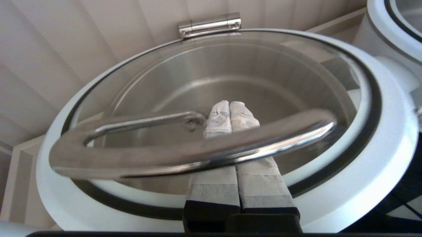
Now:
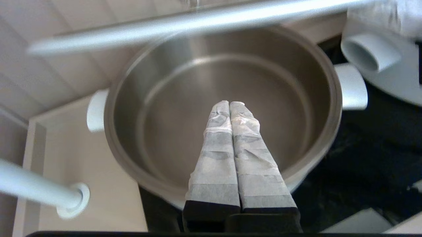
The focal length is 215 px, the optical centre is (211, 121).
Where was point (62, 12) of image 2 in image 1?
[48, 35]
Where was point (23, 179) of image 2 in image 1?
out of view
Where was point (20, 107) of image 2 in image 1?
[5, 134]
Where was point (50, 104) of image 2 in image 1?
[38, 130]
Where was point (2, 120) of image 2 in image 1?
out of view
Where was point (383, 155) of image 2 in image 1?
[403, 190]
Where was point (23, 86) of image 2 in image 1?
[7, 113]
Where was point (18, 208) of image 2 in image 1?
out of view
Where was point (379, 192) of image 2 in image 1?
out of view
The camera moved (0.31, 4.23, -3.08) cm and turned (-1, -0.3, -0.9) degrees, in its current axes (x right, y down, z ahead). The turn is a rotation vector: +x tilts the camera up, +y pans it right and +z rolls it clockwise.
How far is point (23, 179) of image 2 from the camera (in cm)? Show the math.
Same point in image 1: out of view, so can't triangulate
Depth by eye ≈ 26.5 cm
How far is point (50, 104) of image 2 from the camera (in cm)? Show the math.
Same point in image 1: (38, 130)
Lens distortion: small
Without the rotation = (38, 130) rotated by (1, 0.3, 0.9) degrees = (40, 124)
Shift in y = 124 − 104 = 20 px
Pixels from centre = 124 − 121 = 3 px
Depth = (focal length × move down − pixels from centre × move ahead) ÷ shift = (215 × 4.23 − 3 × (-3.08)) ÷ 20 = (909.45 − (-9.24)) ÷ 20 = 918.69 ÷ 20 = 45.9 cm
